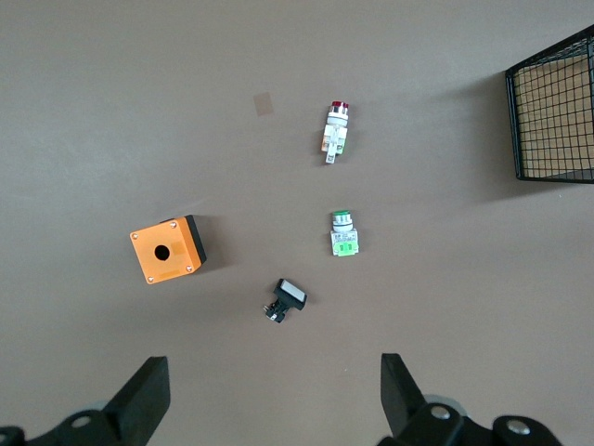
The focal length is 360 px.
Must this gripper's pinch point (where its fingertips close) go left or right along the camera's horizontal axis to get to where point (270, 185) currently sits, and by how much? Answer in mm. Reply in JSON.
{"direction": "left", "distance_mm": 33}

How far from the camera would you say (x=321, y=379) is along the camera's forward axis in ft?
1.927

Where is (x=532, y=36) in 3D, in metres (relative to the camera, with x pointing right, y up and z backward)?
(0.320, 0.262, -0.491)

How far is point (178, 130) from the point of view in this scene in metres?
0.525

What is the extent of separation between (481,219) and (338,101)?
0.274 metres

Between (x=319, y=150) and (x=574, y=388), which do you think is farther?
(x=574, y=388)

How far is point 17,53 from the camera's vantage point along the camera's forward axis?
0.513 meters

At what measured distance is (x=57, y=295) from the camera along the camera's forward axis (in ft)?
1.883

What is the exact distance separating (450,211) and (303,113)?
0.856 ft

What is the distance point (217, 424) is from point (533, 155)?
648 millimetres

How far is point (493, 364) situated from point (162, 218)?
0.572 meters

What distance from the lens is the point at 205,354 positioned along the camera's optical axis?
1.920 feet

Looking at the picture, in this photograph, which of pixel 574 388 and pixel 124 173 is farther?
pixel 574 388

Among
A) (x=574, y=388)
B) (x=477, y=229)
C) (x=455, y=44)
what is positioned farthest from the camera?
(x=574, y=388)

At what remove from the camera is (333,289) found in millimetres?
560

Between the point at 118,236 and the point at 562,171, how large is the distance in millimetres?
652

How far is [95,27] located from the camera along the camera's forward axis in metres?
0.504

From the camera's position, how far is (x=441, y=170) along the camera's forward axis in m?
0.525

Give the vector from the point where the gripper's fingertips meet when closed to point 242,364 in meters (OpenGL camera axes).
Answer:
(-0.083, -0.163, -0.422)

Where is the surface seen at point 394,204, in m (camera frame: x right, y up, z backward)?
(0.141, 0.033, -0.535)

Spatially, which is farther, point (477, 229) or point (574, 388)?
point (574, 388)

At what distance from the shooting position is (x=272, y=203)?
54.0cm

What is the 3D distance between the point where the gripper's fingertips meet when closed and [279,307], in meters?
0.391

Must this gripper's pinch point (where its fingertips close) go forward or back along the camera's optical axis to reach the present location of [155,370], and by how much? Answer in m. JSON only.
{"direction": "back", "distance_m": 0.028}

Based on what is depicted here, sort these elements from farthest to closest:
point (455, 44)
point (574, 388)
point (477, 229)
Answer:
1. point (574, 388)
2. point (477, 229)
3. point (455, 44)

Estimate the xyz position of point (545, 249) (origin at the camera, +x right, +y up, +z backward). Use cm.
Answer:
(37.2, -3.4, -54.0)

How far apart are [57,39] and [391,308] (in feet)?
2.069
